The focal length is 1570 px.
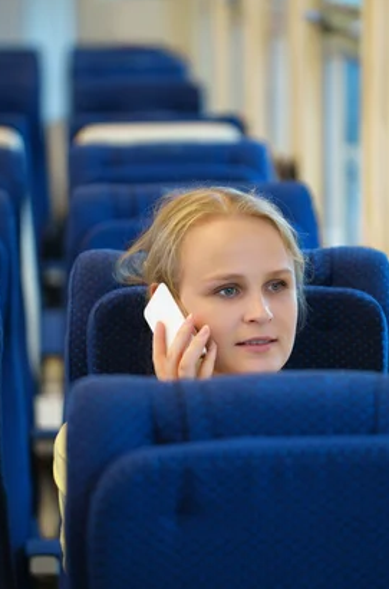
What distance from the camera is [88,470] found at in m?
1.49

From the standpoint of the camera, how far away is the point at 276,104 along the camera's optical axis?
323 inches

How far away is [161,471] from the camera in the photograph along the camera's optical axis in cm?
146

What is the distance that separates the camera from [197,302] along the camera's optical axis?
204cm

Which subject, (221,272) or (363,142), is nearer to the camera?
(221,272)

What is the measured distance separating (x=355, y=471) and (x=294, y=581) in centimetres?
12

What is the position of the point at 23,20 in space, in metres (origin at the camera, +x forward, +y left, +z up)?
(12.34, 1.35, 2.16)

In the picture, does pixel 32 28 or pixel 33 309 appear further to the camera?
pixel 32 28

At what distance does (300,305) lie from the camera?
2242 mm

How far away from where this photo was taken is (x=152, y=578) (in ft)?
4.84

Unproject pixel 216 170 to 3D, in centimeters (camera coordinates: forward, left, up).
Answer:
(398, -5, 32)

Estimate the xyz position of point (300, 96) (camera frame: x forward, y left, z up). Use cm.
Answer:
(648, -44, 82)

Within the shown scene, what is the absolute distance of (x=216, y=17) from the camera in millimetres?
10445

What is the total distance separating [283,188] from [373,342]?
102cm

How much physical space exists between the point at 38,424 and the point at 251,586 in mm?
2714

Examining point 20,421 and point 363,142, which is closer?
point 20,421

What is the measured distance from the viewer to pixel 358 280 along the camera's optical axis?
2.43 meters

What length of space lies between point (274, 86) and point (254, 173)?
422 cm

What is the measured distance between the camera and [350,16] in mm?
5477

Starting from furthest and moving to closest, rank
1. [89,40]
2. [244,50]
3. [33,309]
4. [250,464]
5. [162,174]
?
[89,40], [244,50], [33,309], [162,174], [250,464]

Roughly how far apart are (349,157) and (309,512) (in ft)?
15.7

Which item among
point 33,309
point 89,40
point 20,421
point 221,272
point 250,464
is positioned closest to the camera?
point 250,464

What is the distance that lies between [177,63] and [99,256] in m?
6.03
